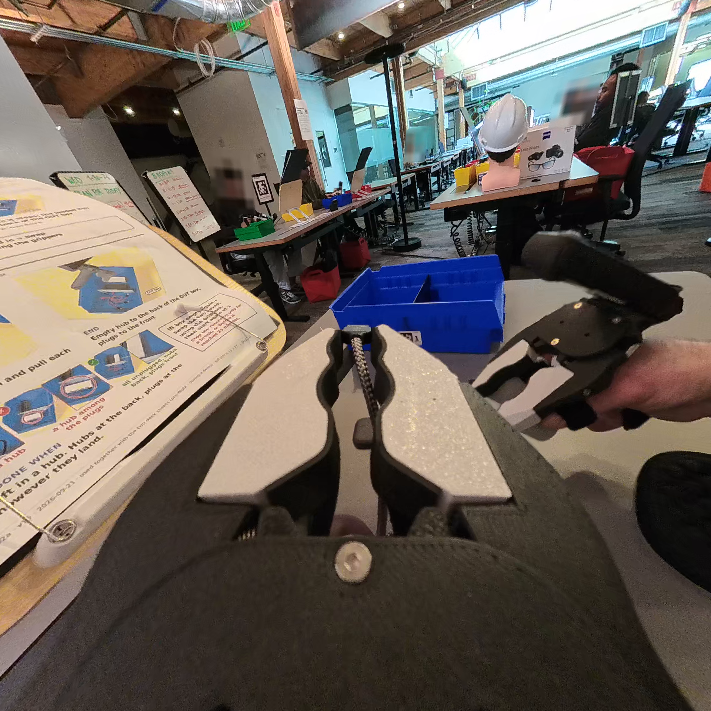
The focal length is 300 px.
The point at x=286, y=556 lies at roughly 2.0 inches from the camera.
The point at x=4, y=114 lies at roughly 115.9 inches from the camera.
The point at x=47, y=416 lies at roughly 8.0 inches from the camera.
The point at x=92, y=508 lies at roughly 6.8 inches from the camera.
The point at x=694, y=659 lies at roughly 7.5 inches from the camera.
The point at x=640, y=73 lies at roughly 78.9 inches from the camera.
